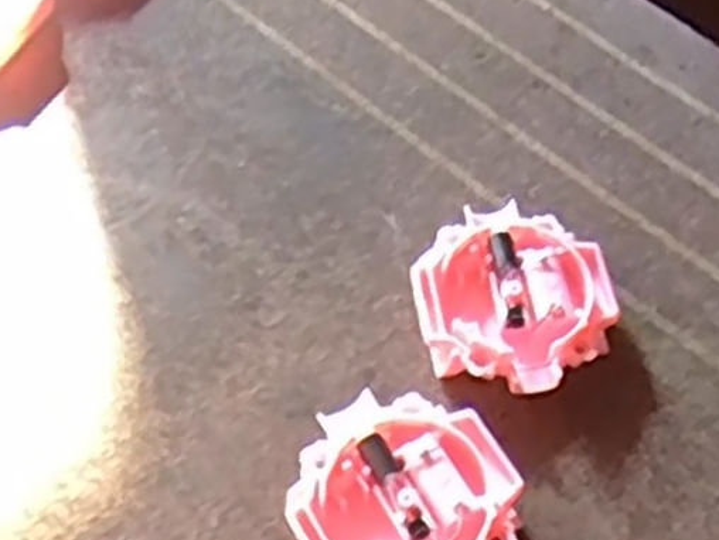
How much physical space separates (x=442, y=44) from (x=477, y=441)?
0.481 feet

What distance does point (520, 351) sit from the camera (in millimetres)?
287

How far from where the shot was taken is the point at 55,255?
31.3 centimetres

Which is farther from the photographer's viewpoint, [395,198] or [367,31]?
[367,31]

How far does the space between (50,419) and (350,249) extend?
3.65 inches

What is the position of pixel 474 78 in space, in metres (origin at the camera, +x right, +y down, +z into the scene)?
(0.037, -0.062, 0.352)

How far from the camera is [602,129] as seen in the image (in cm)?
34.1

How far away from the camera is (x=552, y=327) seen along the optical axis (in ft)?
0.938

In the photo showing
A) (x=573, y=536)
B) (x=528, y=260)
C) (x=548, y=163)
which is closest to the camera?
(x=573, y=536)

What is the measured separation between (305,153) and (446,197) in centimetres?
4.5

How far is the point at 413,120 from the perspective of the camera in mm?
341

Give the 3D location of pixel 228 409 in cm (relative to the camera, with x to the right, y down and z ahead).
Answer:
(-3.4, 3.6, 28.8)

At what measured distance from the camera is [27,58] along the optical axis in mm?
349

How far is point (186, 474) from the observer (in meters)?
0.278

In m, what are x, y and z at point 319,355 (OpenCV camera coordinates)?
(-0.011, 0.023, 0.296)

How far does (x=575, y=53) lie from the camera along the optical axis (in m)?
0.357

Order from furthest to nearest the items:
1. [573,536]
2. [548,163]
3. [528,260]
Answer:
[548,163]
[528,260]
[573,536]

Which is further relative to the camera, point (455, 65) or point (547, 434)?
point (455, 65)

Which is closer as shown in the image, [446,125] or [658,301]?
[658,301]

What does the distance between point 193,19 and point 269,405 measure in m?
0.144

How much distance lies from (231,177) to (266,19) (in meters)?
0.066

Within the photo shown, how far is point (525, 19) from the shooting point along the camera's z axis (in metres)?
0.364

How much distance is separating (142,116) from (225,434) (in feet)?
0.362
